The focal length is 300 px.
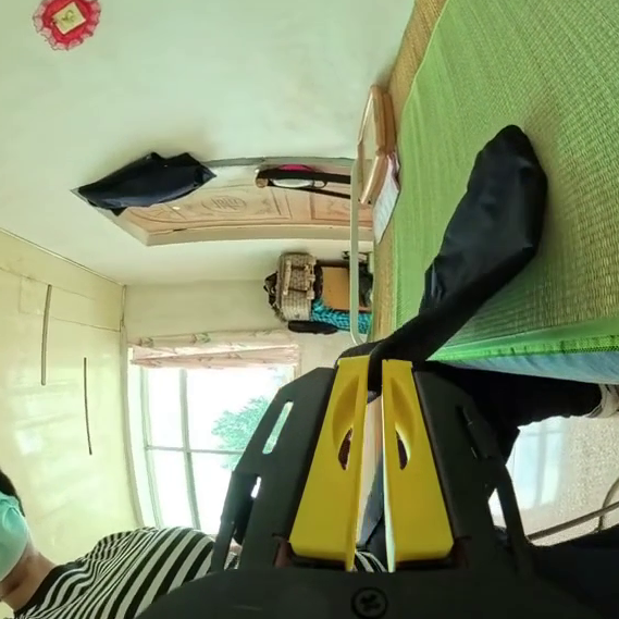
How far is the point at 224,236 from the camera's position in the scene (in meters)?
2.566

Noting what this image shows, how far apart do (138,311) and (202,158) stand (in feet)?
8.946

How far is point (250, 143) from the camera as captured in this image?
56.63 inches

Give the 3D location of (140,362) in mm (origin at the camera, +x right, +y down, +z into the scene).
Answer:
(-2115, 565, 3530)

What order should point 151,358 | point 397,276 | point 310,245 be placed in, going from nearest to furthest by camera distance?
point 397,276 < point 310,245 < point 151,358

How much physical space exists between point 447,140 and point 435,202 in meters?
0.127

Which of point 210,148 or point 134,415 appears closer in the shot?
point 210,148

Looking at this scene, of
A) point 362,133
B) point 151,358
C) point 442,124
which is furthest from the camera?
point 151,358

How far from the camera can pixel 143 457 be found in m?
3.573

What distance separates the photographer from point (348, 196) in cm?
169.1

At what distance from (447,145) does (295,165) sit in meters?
1.211

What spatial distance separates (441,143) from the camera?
0.533 meters

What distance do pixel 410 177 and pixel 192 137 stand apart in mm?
1141

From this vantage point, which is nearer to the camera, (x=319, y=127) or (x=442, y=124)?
(x=442, y=124)

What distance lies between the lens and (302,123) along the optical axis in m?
1.295

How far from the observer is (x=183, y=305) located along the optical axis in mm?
3545

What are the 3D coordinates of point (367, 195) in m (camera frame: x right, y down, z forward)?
(0.211, -0.457, 1.172)

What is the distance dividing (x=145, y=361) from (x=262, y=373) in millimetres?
1502

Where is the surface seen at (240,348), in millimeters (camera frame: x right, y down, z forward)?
(-769, 415, 3384)

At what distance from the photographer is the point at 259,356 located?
3.364 meters

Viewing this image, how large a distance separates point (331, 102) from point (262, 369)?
2732 mm

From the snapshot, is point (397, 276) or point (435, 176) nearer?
point (435, 176)

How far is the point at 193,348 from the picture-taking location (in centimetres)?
342.4
